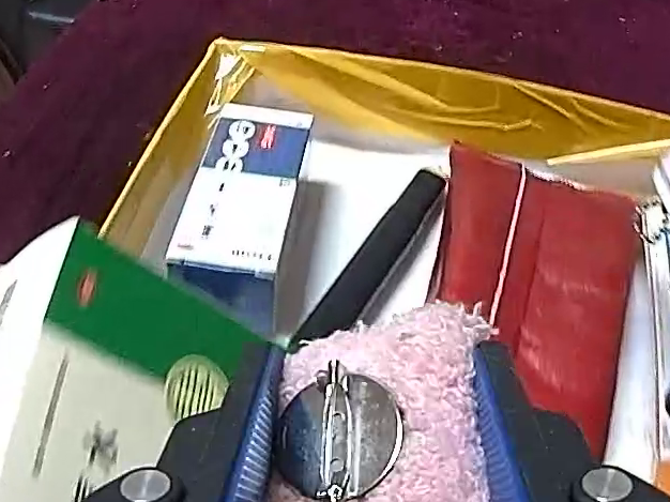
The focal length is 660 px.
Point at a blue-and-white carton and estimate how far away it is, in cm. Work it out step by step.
Position in the image: (241, 197)
Opposite edges: (183, 205), (289, 224)
Size in pixels = √((289 - 183)² + (224 - 205)²) = 108 px
Real size ≈ 3.5 cm
Depth = focal length · real size / size in pixels = 660 · 3.5 / 108 = 21.4 cm
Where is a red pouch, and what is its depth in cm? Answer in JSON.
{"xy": [541, 261], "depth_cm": 21.9}
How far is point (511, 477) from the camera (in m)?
0.083
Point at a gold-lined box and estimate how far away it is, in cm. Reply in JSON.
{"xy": [434, 90], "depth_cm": 26.8}
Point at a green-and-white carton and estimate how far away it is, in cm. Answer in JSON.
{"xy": [123, 358], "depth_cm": 12.6}
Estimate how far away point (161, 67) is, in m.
0.313
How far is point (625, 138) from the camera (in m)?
0.265
